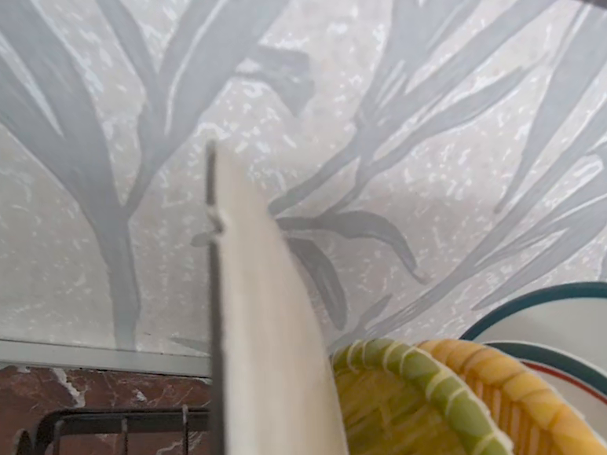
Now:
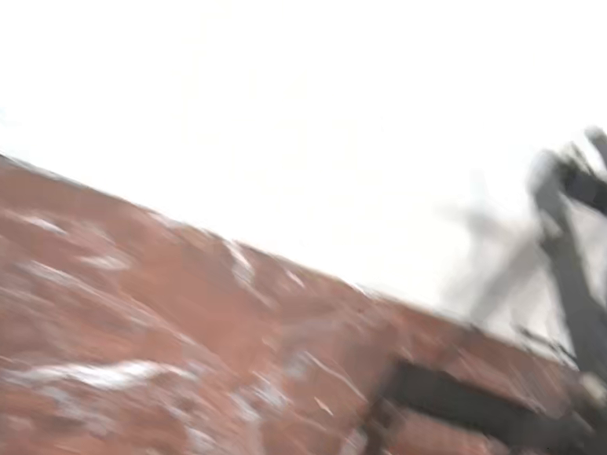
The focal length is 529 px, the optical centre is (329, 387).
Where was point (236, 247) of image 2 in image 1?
[68, 377]
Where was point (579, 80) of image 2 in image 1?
[382, 149]
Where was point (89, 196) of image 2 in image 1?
out of view
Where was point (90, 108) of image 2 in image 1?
out of view
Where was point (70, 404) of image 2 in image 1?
out of view
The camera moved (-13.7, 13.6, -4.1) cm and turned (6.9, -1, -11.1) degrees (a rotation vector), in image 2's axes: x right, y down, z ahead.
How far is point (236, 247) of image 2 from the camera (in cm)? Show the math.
Same point in image 1: (68, 377)
Lens distortion: small, but non-square pixels can throw off triangulation
Estimated depth ~ 52.5 cm
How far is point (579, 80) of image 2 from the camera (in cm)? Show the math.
Same point in image 1: (382, 149)
Lens distortion: small, but non-square pixels can throw off triangulation
Estimated depth ~ 43.9 cm
